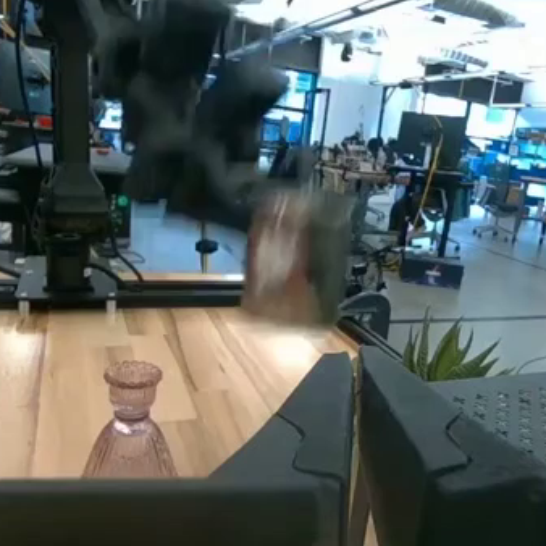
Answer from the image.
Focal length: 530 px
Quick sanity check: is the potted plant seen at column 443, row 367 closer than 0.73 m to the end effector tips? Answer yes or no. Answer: Yes.
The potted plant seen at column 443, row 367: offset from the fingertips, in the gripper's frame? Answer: Right by 0.096 m; down by 0.155 m; forward by 0.268 m.
